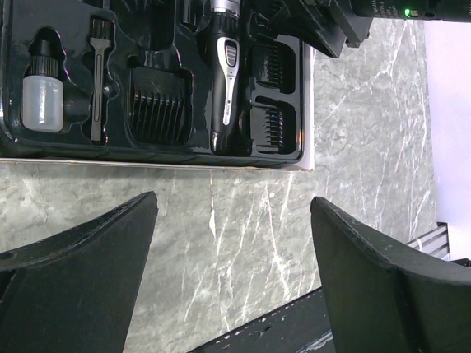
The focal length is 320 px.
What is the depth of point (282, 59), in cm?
32.9
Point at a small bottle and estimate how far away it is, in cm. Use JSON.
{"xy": [43, 97], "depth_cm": 18.6}
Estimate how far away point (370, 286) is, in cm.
8.0
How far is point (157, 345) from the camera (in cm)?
28.3
